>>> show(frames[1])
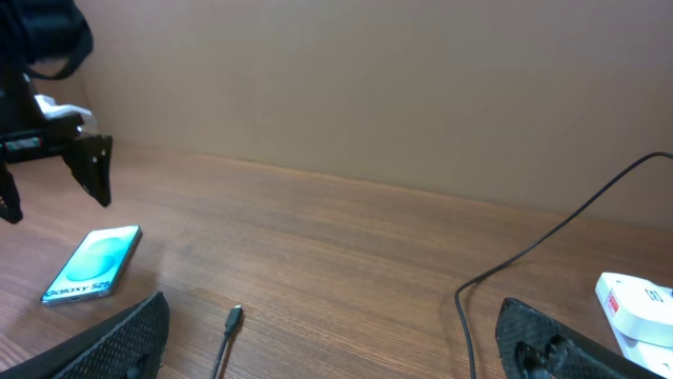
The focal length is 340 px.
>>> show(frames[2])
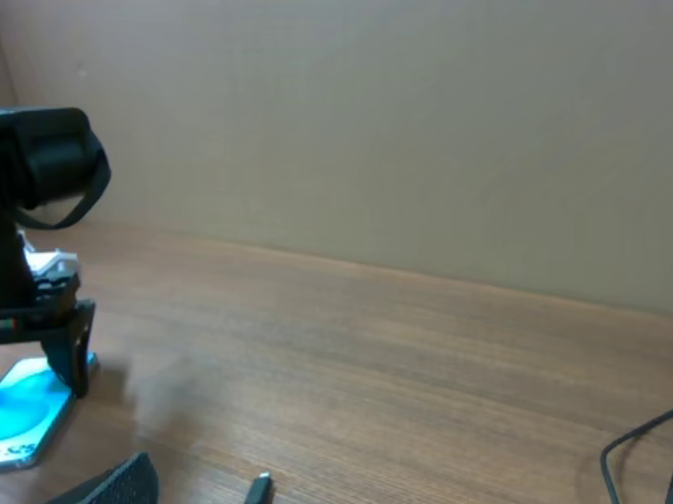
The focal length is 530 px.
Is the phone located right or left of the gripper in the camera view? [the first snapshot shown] left
